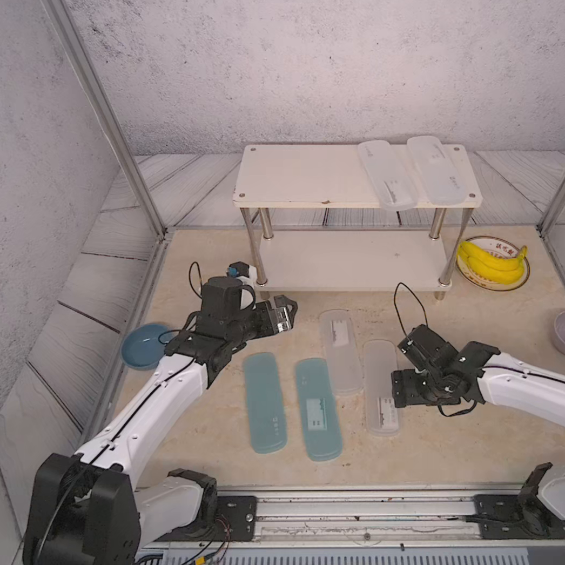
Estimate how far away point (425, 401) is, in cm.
75.7
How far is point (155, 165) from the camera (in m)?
1.106
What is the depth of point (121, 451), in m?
0.438
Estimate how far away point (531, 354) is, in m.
0.961
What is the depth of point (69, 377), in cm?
84.9
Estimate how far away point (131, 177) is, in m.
1.094
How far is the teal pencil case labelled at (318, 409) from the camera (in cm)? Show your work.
Actual span ≈ 22.8 cm
Edges: (311, 356), (325, 462)
Apparent span = √((325 − 311)² + (462 − 356)²) = 107 px
Focal length ≈ 410 px
Distance = focal length × actual span ÷ apparent span = 410 × 22.8 ÷ 107 = 87.4 cm
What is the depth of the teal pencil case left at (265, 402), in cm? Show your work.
Actual span ≈ 22.3 cm
Edges: (259, 352), (271, 452)
Apparent span = √((271 − 259)² + (452 − 352)²) = 101 px
Distance = focal length × actual span ÷ apparent span = 410 × 22.3 ÷ 101 = 90.5 cm
